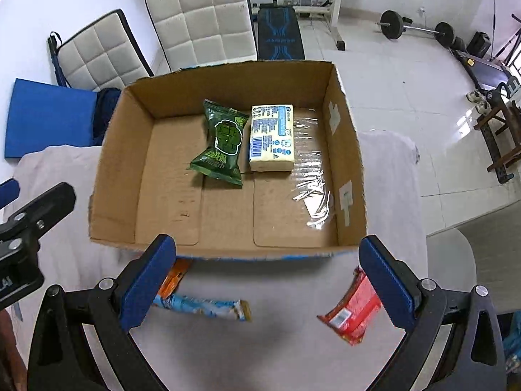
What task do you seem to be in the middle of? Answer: Sorting small packaged items between a box and the table.
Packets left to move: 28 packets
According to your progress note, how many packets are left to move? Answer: 28 packets
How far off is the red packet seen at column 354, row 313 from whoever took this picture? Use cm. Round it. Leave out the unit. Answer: 26
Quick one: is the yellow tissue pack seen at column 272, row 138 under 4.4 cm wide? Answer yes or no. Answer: no
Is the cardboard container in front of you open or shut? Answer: Open at the top
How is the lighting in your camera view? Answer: Bright, with glare on the floor
